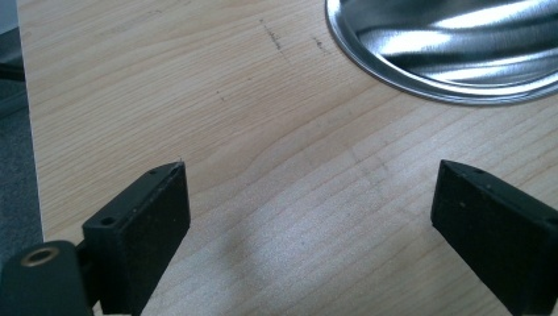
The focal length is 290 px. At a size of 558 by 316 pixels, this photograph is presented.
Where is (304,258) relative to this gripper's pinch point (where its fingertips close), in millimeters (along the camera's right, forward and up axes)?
(1, 4, -34)

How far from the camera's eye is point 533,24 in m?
0.142

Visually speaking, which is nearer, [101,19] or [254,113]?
[254,113]

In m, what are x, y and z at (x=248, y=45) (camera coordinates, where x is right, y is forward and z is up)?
(-0.019, 0.172, 0.068)

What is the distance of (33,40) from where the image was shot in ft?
0.658

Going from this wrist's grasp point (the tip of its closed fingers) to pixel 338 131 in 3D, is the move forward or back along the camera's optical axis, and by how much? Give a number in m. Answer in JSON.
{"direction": "forward", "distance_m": 0.026}

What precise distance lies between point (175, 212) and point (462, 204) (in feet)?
0.276

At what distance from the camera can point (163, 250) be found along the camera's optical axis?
0.081 m

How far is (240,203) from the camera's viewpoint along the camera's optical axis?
0.430ft

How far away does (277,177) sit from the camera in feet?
0.439

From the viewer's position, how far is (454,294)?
105 millimetres

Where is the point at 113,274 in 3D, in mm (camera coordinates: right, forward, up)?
(-37, 63, -26)

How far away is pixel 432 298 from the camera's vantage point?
0.105 meters

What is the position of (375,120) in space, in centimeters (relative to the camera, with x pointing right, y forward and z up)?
(4.7, 13.9, 1.8)

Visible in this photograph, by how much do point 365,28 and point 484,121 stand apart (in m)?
0.078

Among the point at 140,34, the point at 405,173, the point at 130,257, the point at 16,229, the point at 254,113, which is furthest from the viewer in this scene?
the point at 16,229

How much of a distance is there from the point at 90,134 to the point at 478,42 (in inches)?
8.38

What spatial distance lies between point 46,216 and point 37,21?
0.521 feet

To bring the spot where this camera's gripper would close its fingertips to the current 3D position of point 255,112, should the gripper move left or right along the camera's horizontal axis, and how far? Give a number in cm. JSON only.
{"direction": "left", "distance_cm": 2.2}

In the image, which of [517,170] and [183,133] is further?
[183,133]

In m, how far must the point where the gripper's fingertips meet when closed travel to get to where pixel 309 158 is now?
0.024

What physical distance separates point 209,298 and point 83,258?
0.214ft

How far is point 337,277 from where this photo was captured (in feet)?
0.369

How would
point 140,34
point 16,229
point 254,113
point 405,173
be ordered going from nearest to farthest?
point 405,173
point 254,113
point 140,34
point 16,229

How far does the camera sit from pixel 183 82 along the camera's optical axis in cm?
16.6

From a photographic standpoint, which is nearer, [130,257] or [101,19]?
[130,257]

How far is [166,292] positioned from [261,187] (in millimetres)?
59
